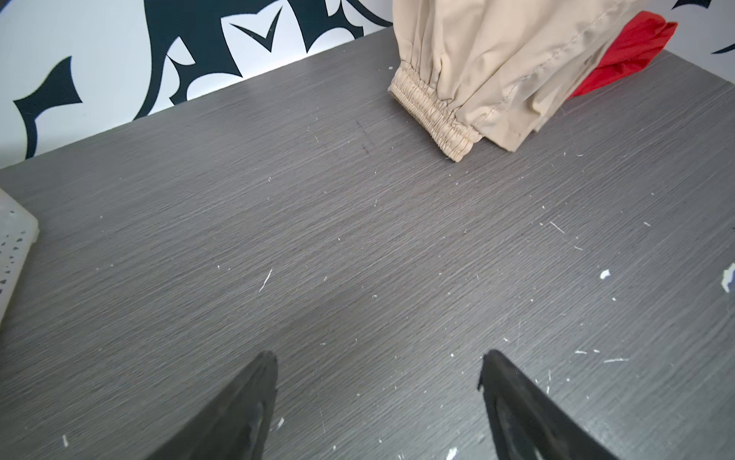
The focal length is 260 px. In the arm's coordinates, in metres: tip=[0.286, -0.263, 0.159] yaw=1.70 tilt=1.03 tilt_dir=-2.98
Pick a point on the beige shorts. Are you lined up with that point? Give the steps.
Beige shorts: at (496, 59)
Going straight down, the gripper lands at: (381, 385)
Offset right in the picture ≈ 0.127 m
Offset up in the picture ≈ 0.270 m
Picture right, in the arm's axes = (cos(yaw), sin(yaw)) = (cos(1.70), sin(1.70)) = (-0.129, 0.992)
Picture up, in the arm's axes = (-sin(yaw), cos(yaw)) = (-0.992, -0.129)
Move = offset right × picture right + offset up × picture up = 0.127 × (-0.129, 0.992) + 0.270 × (-0.992, -0.129) = (-0.284, 0.091) m
Target = tip + move = (0.286, -0.263) + (-0.284, 0.091) = (0.002, -0.172) m
Length of the move = √((-0.284)² + 0.091²) = 0.298 m
Lined up (within 0.02 m)? 0.298 ≥ 0.02, so no
